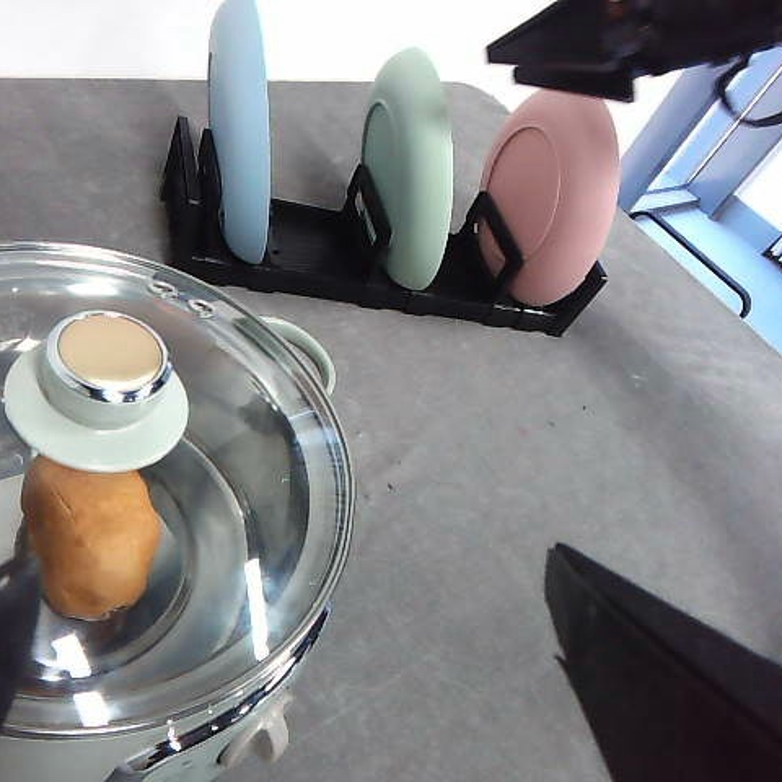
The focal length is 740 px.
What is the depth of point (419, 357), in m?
0.666
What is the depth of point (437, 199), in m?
0.590
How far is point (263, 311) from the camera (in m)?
0.634
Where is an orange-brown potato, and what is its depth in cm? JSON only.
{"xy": [87, 546], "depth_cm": 33.2}
